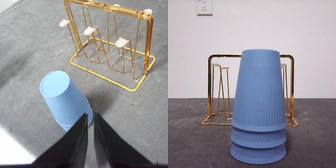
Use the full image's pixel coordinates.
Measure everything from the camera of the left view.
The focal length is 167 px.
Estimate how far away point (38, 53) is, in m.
0.585
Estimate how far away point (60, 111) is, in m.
0.312
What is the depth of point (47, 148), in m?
0.379
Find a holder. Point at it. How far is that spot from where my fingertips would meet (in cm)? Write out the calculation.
Where the fingertips would meet: at (91, 118), depth ≈ 12.3 cm
Holder: at (121, 43), depth ≈ 32.6 cm
Ahead = object depth − fingertip depth = 32.6 − 12.3 = 20.3 cm
Right of the fingertips ≈ 6.0 cm
Down from the fingertips ≈ -9.8 cm
Straight-line distance = √(ahead² + right² + down²) = √(20.3² + 6.0² + (-9.8)²) = 23.3 cm
